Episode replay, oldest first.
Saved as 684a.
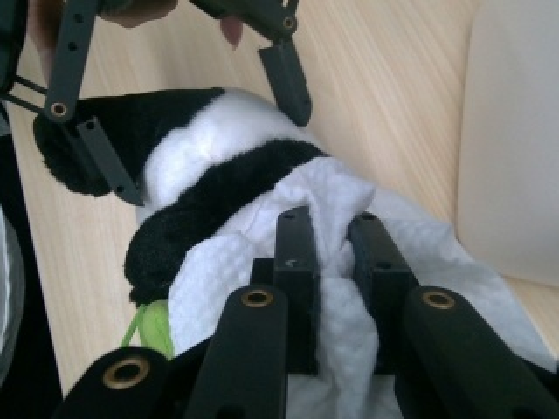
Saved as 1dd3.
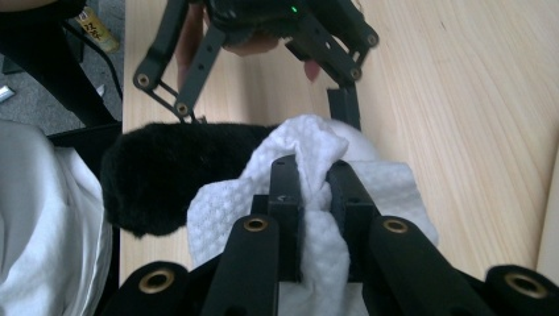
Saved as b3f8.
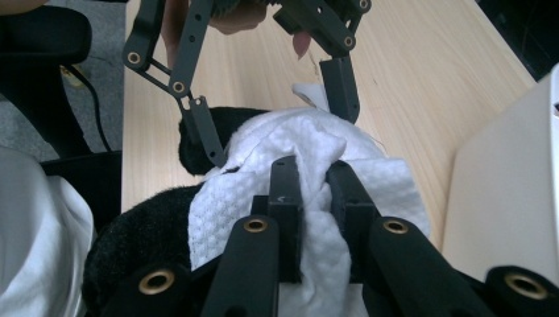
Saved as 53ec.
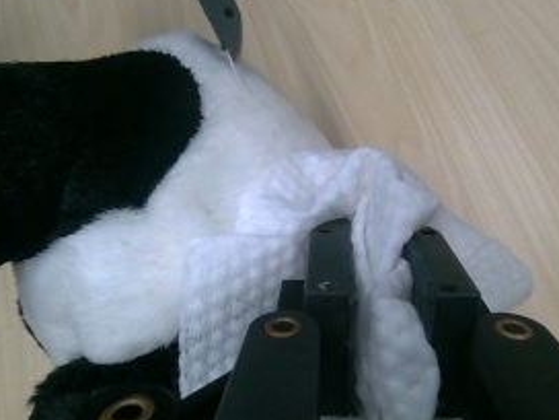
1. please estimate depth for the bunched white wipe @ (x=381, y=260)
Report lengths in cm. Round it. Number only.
9
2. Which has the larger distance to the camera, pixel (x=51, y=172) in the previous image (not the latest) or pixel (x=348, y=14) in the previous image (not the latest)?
pixel (x=51, y=172) in the previous image (not the latest)
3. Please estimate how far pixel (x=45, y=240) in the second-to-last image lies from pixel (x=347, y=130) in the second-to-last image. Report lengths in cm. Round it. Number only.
37
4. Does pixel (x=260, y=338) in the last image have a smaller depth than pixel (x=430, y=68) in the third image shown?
yes
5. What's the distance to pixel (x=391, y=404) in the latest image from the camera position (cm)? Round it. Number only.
8
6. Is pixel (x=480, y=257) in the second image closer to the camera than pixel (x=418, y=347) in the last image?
no
